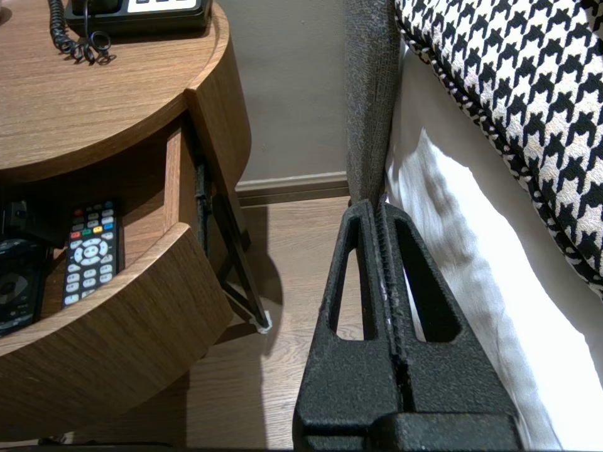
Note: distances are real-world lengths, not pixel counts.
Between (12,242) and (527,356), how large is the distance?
47.5cm

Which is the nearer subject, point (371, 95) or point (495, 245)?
point (495, 245)

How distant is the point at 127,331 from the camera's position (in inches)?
11.22

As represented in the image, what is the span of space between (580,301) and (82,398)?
0.346 m

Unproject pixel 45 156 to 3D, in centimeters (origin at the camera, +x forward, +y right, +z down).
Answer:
(36.9, -22.3, -6.1)

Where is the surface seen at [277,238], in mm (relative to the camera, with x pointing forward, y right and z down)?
(1026, -55, 31)

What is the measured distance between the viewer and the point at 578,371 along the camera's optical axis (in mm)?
238

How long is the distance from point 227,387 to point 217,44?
61.3cm

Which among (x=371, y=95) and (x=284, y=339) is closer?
(x=371, y=95)

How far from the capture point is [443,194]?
35.3cm

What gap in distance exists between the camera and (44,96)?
42.3 centimetres

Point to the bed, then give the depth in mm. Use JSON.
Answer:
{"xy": [478, 275], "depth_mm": 300}

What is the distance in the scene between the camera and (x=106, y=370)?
0.290 m

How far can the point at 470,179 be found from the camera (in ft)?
1.064

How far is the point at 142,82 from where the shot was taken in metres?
0.423

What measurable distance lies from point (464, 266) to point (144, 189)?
351 millimetres

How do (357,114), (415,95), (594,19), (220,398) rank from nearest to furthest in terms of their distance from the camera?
1. (594,19)
2. (415,95)
3. (357,114)
4. (220,398)

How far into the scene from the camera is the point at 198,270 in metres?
0.321
